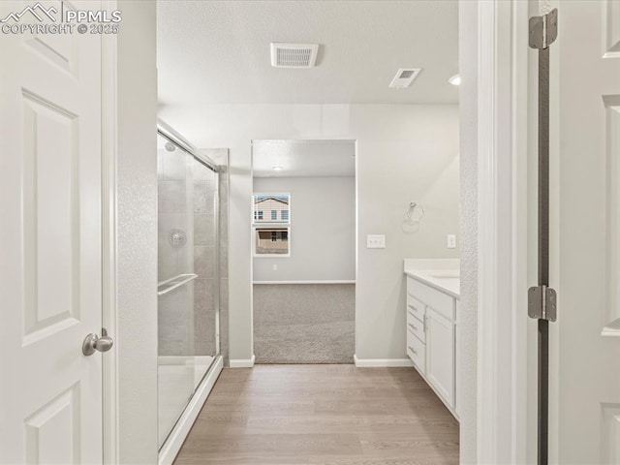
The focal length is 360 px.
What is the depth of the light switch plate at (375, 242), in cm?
344.9
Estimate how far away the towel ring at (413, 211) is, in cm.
348.2
